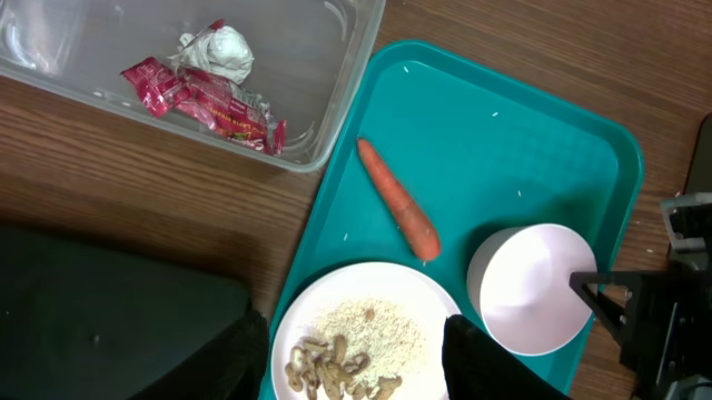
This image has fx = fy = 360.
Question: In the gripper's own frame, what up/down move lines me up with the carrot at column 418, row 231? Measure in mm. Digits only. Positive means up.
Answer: -98

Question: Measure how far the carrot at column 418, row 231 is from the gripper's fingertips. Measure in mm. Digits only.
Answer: 242

